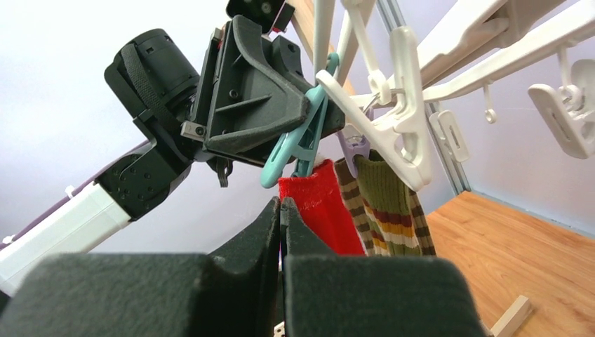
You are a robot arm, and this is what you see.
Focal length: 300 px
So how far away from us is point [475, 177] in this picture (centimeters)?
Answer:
Approx. 75.8cm.
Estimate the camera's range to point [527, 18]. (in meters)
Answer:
Approx. 0.121m.
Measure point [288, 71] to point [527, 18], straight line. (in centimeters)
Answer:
Approx. 13.2cm.
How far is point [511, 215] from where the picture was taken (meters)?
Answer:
Approx. 0.631m.
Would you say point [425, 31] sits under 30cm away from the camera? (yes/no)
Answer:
No.
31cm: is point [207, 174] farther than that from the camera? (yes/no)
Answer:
Yes.
